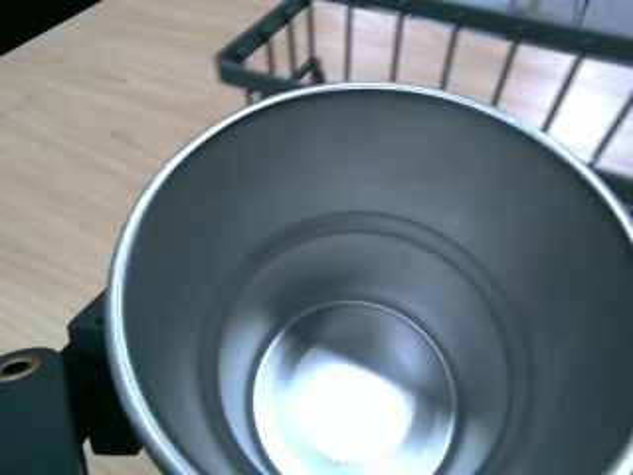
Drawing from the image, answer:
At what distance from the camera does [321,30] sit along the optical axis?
385 mm

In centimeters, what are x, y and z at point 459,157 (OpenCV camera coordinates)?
(2.6, -1.4, 7.7)

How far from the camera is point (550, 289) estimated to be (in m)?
0.071

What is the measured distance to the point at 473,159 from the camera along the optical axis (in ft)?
0.248

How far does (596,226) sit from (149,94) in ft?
1.110

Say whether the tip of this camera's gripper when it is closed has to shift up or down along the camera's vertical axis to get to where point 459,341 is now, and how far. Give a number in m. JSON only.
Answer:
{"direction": "down", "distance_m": 0.017}

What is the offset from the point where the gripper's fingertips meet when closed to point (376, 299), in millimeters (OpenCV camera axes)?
(5, 10, 1)

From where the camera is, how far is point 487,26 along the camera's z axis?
7.37 inches

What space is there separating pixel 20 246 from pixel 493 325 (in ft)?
0.847

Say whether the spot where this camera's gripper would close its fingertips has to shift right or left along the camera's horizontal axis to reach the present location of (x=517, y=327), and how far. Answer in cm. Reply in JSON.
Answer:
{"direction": "right", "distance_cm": 2.7}

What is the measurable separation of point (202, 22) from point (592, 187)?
418 millimetres

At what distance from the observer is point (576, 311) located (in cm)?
6.6

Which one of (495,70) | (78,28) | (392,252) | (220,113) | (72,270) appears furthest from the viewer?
(78,28)

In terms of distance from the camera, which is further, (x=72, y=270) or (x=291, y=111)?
(x=72, y=270)

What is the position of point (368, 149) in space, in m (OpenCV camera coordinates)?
(0.010, -0.017, 0.083)

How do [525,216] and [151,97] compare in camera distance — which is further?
[151,97]

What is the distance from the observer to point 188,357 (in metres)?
0.076

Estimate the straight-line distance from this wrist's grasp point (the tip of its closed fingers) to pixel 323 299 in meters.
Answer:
0.014

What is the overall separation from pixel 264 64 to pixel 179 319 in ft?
1.066

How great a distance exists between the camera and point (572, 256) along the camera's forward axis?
66mm

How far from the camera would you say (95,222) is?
254 mm

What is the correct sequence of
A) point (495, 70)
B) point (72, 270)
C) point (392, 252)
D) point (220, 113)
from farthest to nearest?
point (495, 70)
point (220, 113)
point (72, 270)
point (392, 252)

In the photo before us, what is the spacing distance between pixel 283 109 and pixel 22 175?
278 millimetres

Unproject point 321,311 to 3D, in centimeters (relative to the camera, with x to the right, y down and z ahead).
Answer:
(0.1, 2.0, 11.9)

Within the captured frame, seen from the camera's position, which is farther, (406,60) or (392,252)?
(406,60)

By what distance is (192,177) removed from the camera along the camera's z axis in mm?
70

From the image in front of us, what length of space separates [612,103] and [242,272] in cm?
33.4
